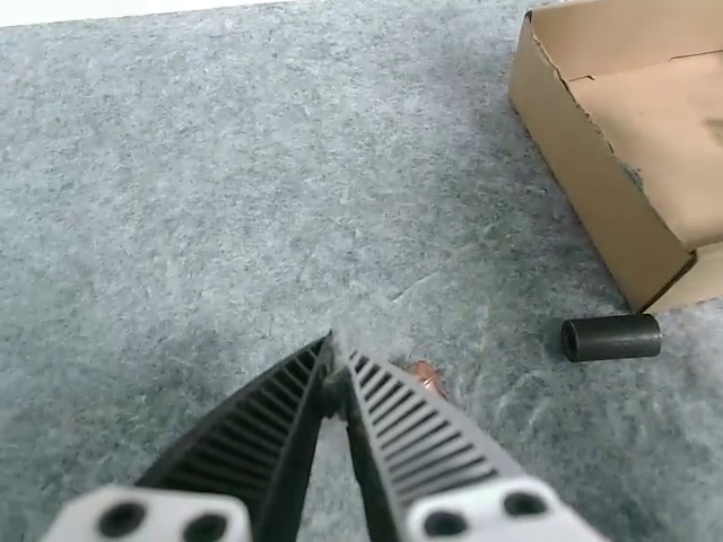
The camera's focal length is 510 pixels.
> Under 15 centimetres from the camera, the surface at (510,238)? Answer yes or no.
no
> In this picture, how far from the camera is the surface at (103,401) in centimeters? Round it. Spell it out.
twenty-one centimetres
> camera to the surface at (310,72) distance pls
Measure in centimeters. Round it. Spell it out.
thirty-two centimetres
> How far is the surface at (176,201) from me, looking through this camera in centimeters? Round it. Spell it out.
twenty-seven centimetres
> What's the camera's distance to the surface at (253,447) in centimeters? Round it. Spell it out.
nine centimetres
